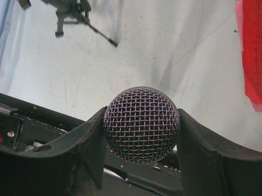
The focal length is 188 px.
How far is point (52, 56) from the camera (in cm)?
42.9
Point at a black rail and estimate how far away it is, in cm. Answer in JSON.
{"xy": [11, 111], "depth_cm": 44.7}
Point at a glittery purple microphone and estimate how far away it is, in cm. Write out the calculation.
Position in the image: (141, 124)
Opposite edges: (141, 86), (141, 163)
Size in pixels = 163 - 86 = 77 px
True size ≈ 5.0 cm
Depth = focal length * true size / size in pixels = 188 * 5.0 / 77 = 12.2 cm
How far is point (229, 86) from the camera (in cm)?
34.9
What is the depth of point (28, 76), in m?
0.441
